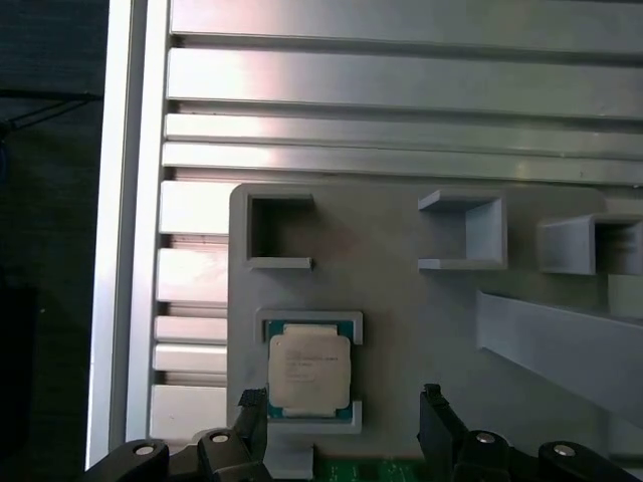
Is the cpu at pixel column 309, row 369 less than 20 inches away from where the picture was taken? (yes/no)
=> Yes.
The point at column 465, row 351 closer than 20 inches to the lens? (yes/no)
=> Yes.
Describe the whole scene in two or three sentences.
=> A grey fixture with several raised holders rests on a ridged, silvery metal surface, and a computer processor sits in one of the holders. Two black gripper fingers reach in from the bottom edge, with a bit of green circuit board visible between them. The area to the left of the metal surface is dark.
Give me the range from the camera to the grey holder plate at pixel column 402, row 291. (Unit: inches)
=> 8.9
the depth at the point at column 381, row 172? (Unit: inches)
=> 9.3
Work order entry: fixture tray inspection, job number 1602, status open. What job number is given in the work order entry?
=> 1602
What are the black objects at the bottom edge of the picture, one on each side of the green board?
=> Gripper fingers
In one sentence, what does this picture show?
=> It shows a robot gripper's view of a computer processor held in a grey fixture on a ridged metal surface.
